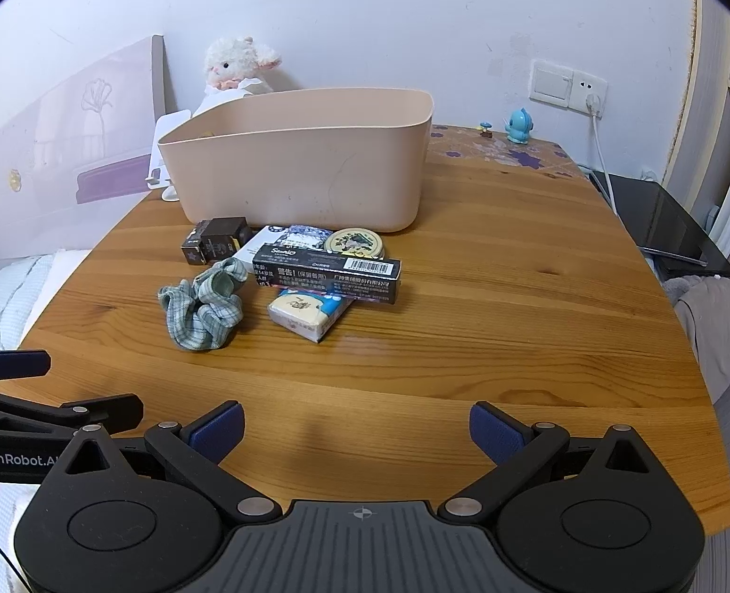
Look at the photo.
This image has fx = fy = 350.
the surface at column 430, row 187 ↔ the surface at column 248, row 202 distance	23.2 cm
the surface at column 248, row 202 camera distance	34.2 cm
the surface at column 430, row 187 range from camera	44.1 cm
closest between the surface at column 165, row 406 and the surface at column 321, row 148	the surface at column 165, row 406
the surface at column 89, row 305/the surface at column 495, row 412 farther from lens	the surface at column 89, row 305
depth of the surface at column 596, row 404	20.9 cm
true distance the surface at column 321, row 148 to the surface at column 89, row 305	30.2 cm
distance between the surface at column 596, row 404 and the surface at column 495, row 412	15.8 cm
